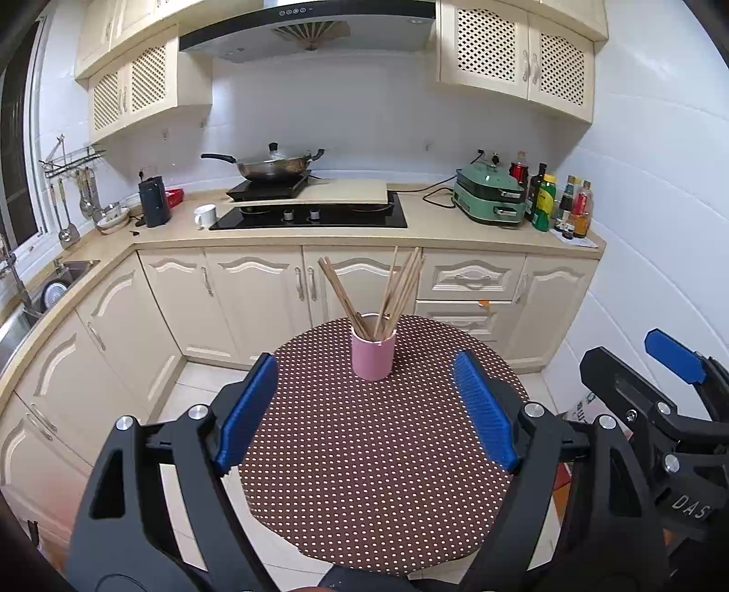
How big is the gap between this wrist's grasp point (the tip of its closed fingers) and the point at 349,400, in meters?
0.395

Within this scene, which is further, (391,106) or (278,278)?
(391,106)

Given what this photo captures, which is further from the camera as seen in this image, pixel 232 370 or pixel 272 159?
pixel 232 370

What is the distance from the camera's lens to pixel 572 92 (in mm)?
739

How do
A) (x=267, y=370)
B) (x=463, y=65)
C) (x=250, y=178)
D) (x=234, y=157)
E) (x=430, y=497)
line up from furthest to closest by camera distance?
(x=234, y=157)
(x=250, y=178)
(x=463, y=65)
(x=430, y=497)
(x=267, y=370)

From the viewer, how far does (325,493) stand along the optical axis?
326 millimetres

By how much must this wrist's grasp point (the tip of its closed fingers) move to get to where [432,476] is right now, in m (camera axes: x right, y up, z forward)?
(0.103, -0.270, 0.222)

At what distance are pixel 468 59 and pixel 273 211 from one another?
968mm

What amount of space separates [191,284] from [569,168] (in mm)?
1820

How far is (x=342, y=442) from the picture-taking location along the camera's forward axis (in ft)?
1.331

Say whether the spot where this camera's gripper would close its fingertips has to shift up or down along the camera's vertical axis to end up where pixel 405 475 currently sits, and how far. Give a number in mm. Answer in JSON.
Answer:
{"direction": "down", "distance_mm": 264}

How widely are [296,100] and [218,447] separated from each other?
1.409m

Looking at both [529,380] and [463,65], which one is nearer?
[463,65]

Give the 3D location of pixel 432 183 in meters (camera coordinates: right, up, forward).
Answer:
(0.329, 0.488, 1.318)

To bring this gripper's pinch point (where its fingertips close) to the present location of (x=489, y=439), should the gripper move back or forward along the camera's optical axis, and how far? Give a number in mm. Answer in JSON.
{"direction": "back", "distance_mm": 58}

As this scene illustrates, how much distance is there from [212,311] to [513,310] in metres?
1.276

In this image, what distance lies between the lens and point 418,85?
1059mm

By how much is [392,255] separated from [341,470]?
27.01 inches

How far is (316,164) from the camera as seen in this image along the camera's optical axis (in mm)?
1288

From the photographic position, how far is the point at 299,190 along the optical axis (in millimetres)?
1037

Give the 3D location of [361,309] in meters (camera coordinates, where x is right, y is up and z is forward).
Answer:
(-0.018, -0.105, 1.050)

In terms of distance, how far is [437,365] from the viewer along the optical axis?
1.806 ft

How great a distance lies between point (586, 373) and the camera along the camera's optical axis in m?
0.086

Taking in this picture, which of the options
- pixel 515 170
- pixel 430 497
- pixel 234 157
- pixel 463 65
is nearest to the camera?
pixel 430 497

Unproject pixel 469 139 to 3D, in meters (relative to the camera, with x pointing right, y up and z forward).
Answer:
(0.505, 0.692, 1.185)

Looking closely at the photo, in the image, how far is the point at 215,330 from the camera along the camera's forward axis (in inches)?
45.43

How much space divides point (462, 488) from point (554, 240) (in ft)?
3.184
